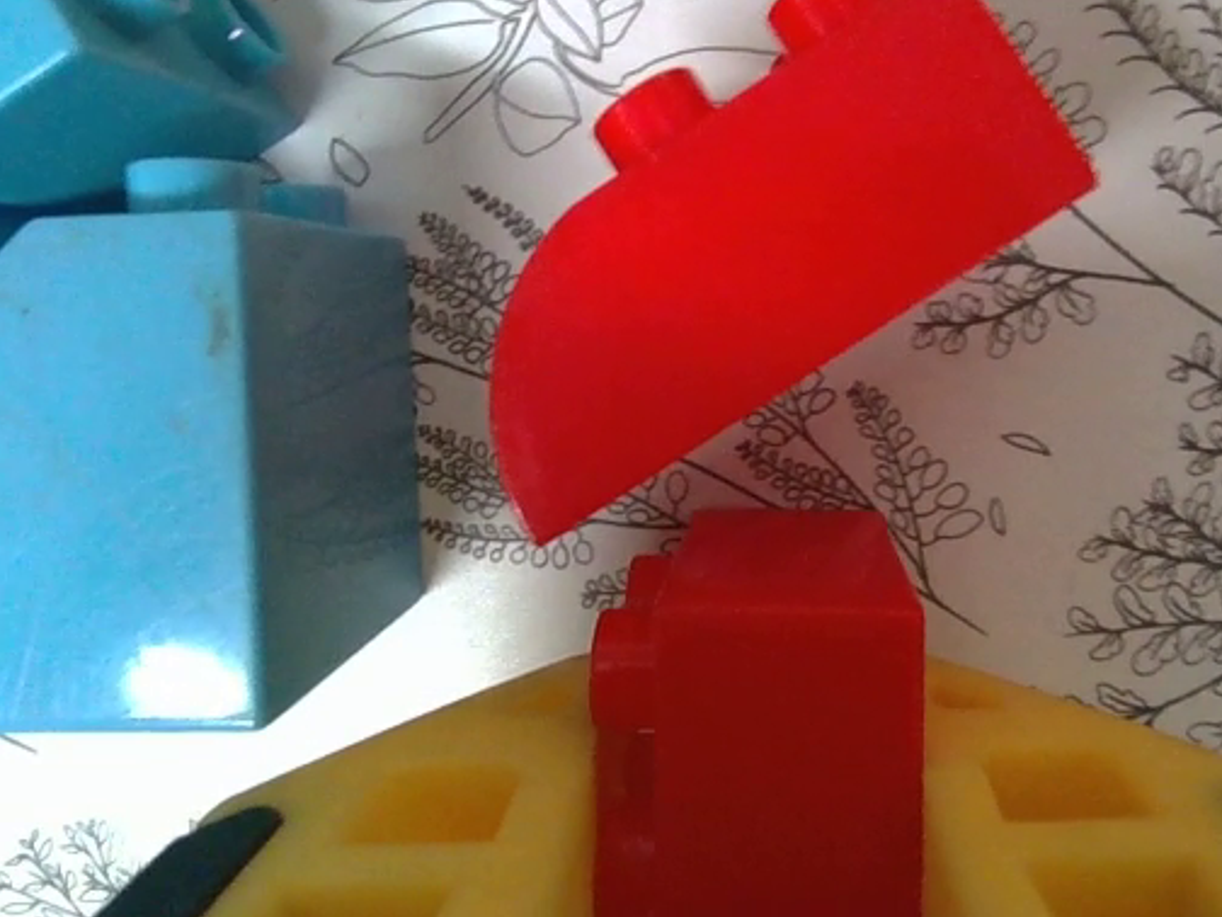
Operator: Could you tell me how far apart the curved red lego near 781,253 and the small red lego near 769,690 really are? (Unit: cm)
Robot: 3.0 cm
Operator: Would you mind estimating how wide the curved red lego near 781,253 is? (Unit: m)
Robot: 0.024 m
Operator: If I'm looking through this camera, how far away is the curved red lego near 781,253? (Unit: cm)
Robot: 6.6 cm
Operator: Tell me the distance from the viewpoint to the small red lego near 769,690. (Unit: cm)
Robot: 6.6 cm
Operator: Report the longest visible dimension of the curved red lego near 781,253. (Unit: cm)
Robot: 4.3 cm
